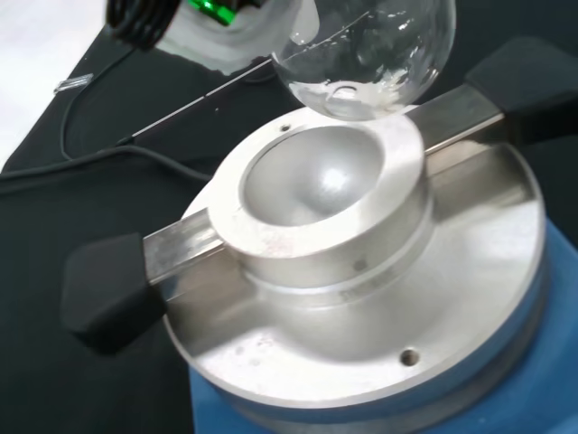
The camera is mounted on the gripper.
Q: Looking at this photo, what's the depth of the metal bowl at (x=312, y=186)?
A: approx. 7.9 inches
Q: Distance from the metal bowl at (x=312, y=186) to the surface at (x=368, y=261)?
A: approx. 1.7 inches
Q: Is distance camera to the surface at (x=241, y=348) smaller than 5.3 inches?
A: no
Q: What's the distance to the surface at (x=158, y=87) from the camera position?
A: approx. 21.4 inches
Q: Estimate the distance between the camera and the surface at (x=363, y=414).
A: approx. 6.4 inches
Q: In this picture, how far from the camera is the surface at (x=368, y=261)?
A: approx. 6.7 inches
